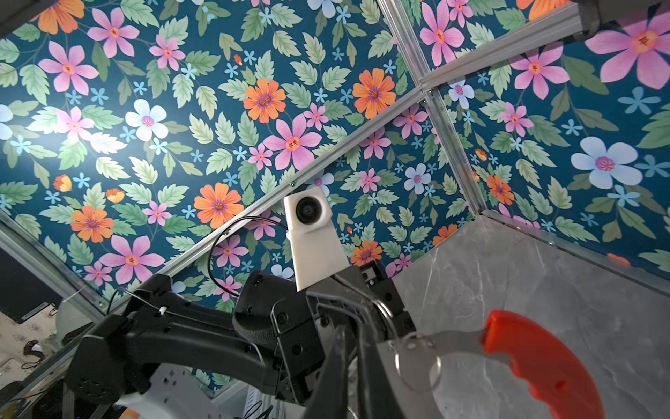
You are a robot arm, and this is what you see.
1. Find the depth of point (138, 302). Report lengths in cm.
28.5 cm.
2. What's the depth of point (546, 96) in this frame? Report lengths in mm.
389 mm.
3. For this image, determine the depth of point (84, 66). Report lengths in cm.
51.1 cm.
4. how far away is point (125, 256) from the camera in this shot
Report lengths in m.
0.612 m.
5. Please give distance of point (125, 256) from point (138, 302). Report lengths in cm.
46.5 cm.
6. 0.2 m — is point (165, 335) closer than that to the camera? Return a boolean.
False
